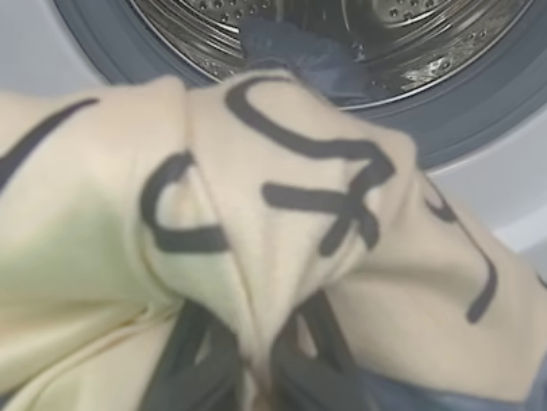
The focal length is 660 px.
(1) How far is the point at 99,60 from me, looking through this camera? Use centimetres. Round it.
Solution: Close to 40 cm.
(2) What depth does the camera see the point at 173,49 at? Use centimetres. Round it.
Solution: 46 cm from the camera.
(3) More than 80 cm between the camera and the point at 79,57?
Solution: no
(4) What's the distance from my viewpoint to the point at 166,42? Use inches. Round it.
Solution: 18 in from the camera.
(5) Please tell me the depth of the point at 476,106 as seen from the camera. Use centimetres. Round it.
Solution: Its depth is about 40 cm.
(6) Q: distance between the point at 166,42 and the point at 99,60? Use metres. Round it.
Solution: Roughly 0.07 m.
